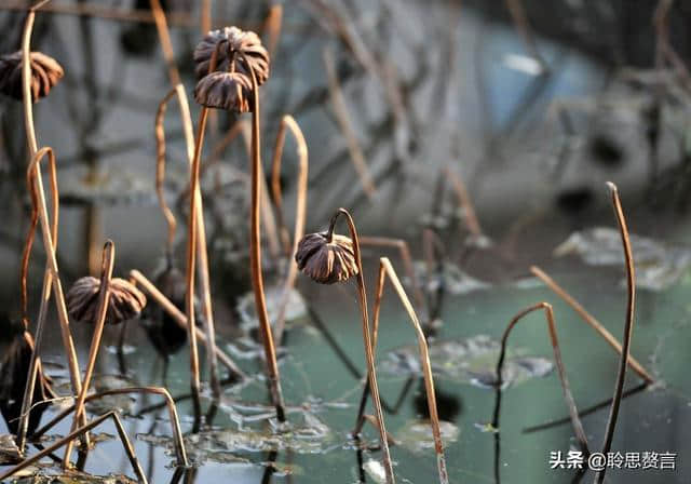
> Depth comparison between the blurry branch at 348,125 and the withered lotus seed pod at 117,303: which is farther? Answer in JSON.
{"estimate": "blurry branch"}
